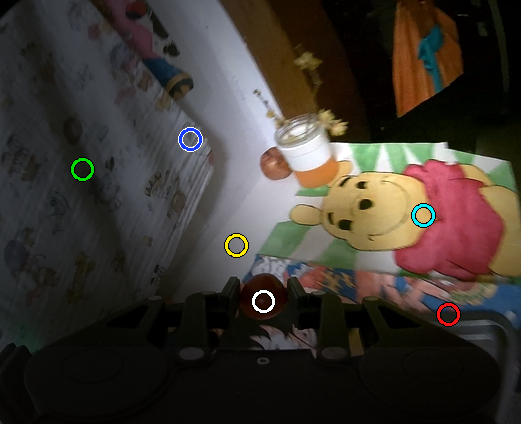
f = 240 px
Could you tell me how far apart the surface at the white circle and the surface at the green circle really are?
11.1 in

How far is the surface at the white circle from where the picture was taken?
5.3 in

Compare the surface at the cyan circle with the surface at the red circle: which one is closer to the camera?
the surface at the red circle

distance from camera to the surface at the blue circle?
13.6 in

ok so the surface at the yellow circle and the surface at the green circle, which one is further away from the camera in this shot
the surface at the yellow circle

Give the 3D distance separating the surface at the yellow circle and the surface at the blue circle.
7.4 in

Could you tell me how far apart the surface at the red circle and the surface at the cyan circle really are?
5.8 in

